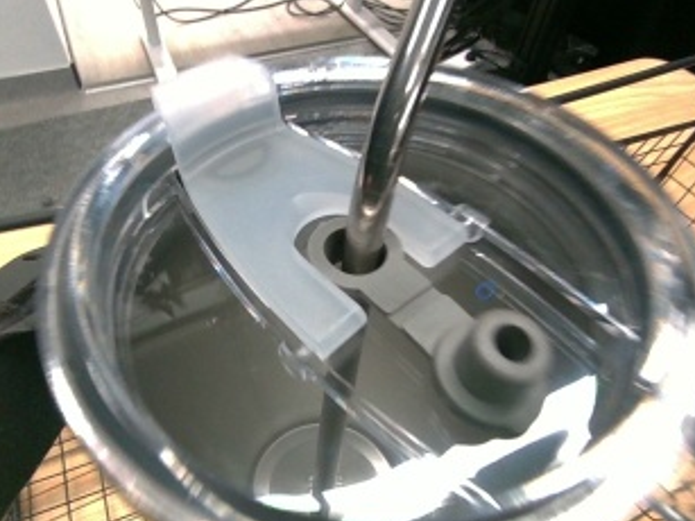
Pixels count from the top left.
Work out how far the spot at pixel (44, 168) is from the camera's viewpoint.
(a) 1.20 m (b) 0.75 m
-> (a) 1.20 m
farther from camera: the spot at pixel (64, 48) or the spot at pixel (284, 16)?
(a) the spot at pixel (64, 48) (b) the spot at pixel (284, 16)
-> (b) the spot at pixel (284, 16)
Depth-wise, which is further back, the spot at pixel (23, 227) or the spot at pixel (50, 134)?
(a) the spot at pixel (50, 134) (b) the spot at pixel (23, 227)
-> (a) the spot at pixel (50, 134)
